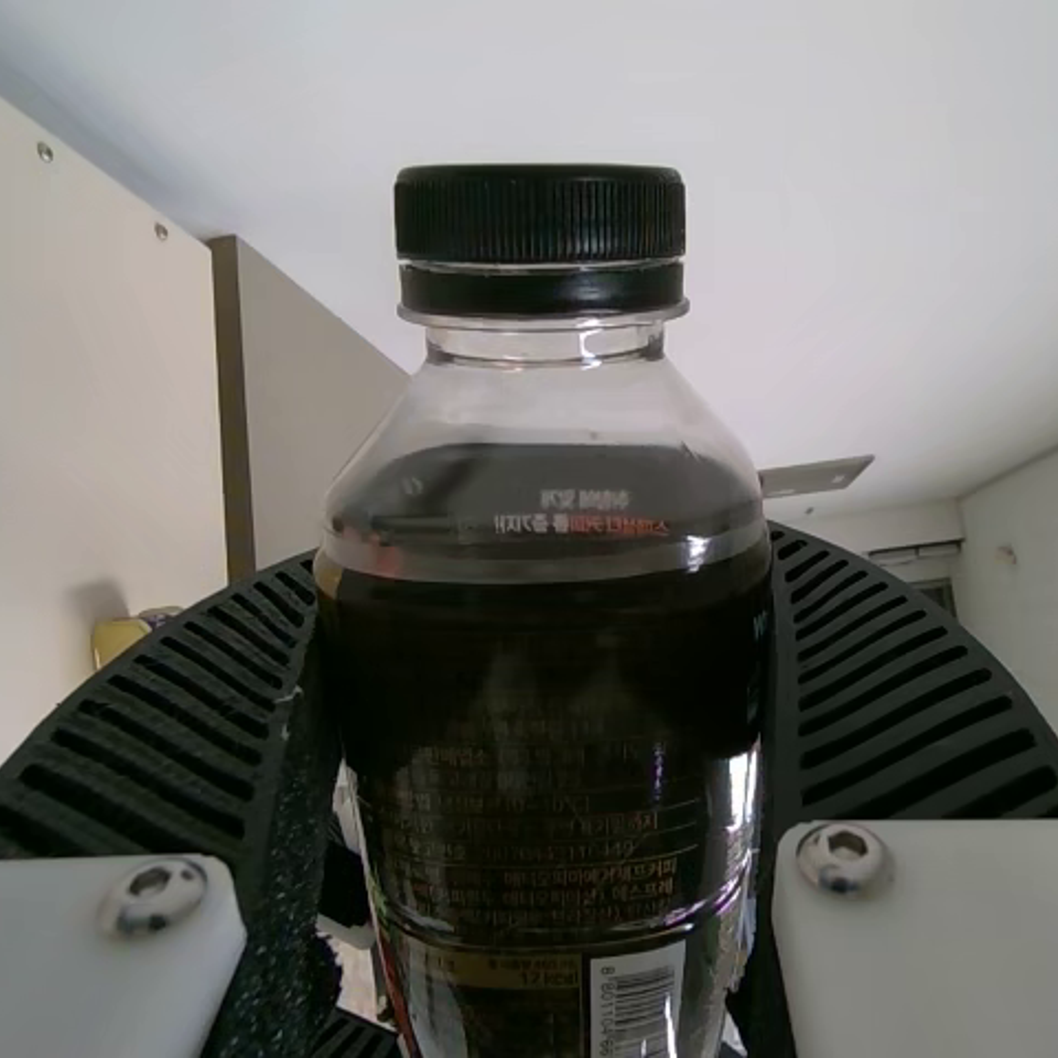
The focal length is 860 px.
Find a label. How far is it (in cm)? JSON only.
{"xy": [635, 990], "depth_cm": 10.9}
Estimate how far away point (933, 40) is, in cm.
68.8
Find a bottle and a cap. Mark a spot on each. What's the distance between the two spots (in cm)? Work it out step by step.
Bottle: at (543, 563), depth ~ 9.4 cm
Cap: at (499, 241), depth ~ 9.7 cm
Offset in the image plane ~ 3.7 cm
Depth offset = 9.7 - 9.4 = 0.3 cm
Distance = sqrt(offset in the image plane**2 + depth offset**2) = sqrt(3.7**2 + 0.3**2) = 3.7 cm
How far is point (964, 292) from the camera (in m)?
1.16
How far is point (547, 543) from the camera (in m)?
0.10
